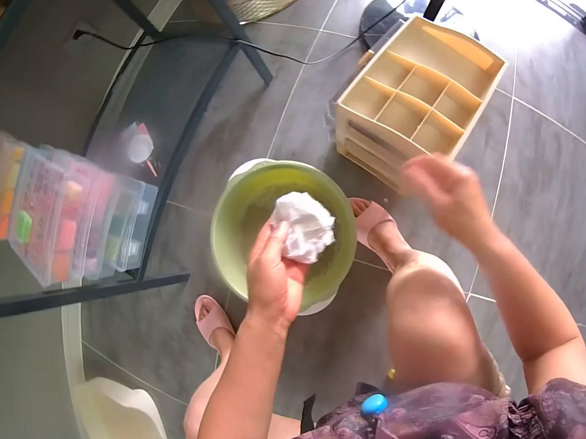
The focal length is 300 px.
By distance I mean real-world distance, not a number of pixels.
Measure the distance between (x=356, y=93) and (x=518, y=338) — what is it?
1.381 ft

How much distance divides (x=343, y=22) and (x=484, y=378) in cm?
88.5

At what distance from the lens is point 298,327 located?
710mm

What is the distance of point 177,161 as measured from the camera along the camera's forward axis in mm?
557

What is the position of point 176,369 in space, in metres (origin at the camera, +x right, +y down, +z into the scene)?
(-0.369, 0.429, 0.749)

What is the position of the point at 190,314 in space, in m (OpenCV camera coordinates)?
(-0.294, 0.253, 0.753)

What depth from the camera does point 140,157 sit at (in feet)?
1.72

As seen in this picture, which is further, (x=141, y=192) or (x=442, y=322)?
(x=141, y=192)

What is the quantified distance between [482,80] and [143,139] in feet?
2.18

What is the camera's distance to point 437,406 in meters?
0.20

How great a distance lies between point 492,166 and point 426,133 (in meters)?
0.37

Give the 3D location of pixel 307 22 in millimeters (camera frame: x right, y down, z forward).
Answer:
(14, -576, 721)

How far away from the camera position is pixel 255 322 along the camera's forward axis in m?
0.28

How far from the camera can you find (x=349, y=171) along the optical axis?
0.71 m

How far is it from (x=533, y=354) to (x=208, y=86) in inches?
26.88

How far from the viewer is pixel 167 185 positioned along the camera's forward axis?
1.838 ft

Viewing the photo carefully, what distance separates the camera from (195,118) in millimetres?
547

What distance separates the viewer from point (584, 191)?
0.57 meters

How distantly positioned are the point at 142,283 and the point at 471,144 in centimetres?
86.5
